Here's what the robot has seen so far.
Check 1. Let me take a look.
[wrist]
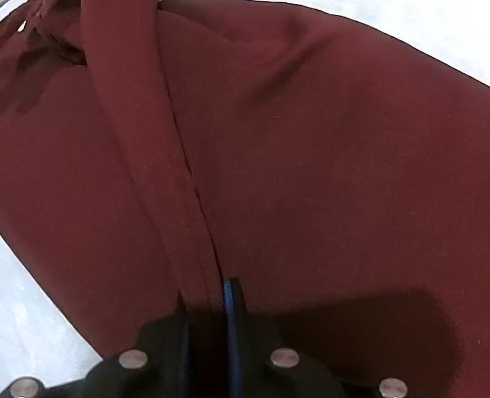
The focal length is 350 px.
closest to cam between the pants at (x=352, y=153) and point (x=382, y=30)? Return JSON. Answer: {"result": "pants at (x=352, y=153)"}
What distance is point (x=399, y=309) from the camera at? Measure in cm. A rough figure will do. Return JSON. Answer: {"result_cm": 11}
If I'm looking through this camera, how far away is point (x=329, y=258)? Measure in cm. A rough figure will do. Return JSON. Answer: {"result_cm": 12}
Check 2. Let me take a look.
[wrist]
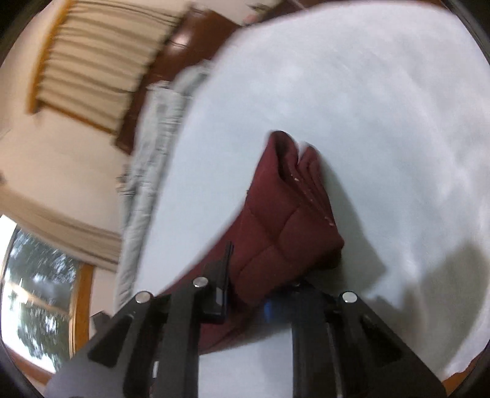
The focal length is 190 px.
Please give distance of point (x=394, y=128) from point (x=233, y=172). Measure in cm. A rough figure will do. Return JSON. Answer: {"result_cm": 24}
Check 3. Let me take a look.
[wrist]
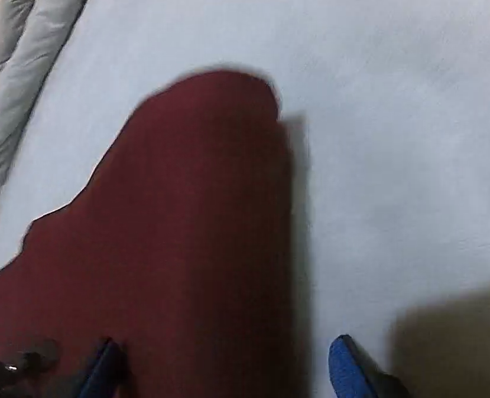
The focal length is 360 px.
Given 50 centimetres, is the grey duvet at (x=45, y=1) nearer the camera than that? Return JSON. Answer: {"result": false}
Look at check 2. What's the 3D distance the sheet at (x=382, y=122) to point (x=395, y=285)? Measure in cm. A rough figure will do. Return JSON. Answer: {"result_cm": 12}
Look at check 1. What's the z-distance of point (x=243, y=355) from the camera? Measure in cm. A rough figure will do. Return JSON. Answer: {"result_cm": 8}
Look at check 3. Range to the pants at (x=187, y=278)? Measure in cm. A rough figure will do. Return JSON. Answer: {"result_cm": 11}
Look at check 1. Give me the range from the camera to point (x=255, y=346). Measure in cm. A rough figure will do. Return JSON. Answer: {"result_cm": 8}
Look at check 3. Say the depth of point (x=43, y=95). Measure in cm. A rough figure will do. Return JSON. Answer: {"result_cm": 68}
